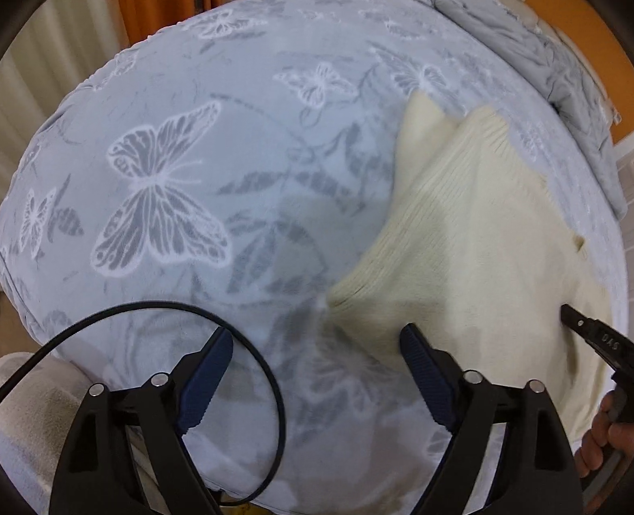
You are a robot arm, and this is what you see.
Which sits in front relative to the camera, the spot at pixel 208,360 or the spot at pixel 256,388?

The spot at pixel 208,360

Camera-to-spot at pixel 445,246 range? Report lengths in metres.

Roughly 0.127 meters

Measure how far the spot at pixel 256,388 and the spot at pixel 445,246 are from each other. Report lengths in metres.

Roughly 0.130 meters

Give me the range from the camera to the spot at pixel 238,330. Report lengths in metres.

Roughly 0.124 meters

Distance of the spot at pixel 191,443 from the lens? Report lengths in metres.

Roughly 0.100 meters

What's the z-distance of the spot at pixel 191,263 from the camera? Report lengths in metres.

Roughly 0.127 meters

